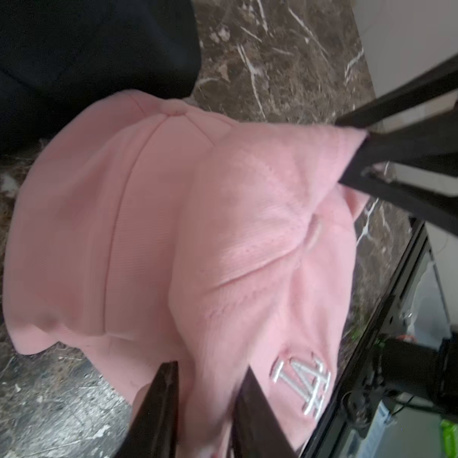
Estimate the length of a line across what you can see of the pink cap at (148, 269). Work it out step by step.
True size ~ 18.6 cm
Edge pixels: (7, 245), (348, 304)
Size in the image = sqrt((348 - 7)**2 + (304 - 245)**2) = 346 px
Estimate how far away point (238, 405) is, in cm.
7.1
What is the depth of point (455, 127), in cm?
10.0
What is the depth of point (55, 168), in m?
0.13
